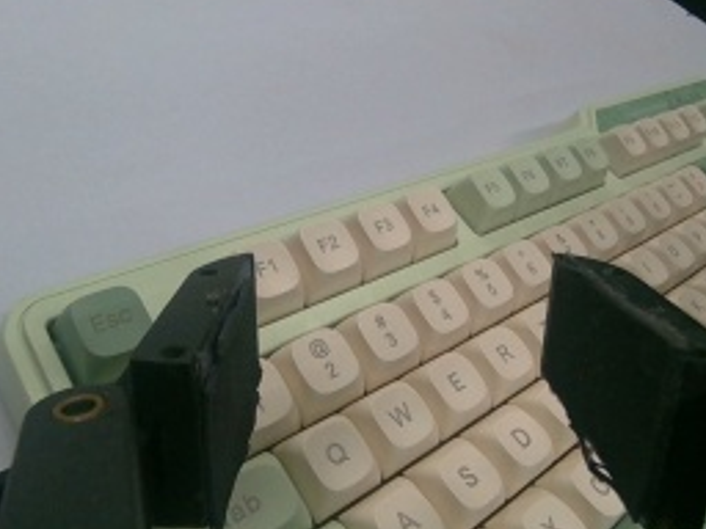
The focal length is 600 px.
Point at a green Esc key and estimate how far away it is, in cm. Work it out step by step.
Location: (100, 326)
Edges: (60, 356), (147, 313)
Size in the image = sqrt((147 - 60)**2 + (356 - 313)**2) = 97 px
True size ~ 2.0 cm
Distance = focal length * true size / size in the image = 600 * 2.0 / 97 = 12.4 cm
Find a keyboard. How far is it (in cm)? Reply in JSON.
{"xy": [420, 505], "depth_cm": 12.3}
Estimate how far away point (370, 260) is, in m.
0.16
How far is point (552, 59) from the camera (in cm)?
36.1
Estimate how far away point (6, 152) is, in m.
0.20
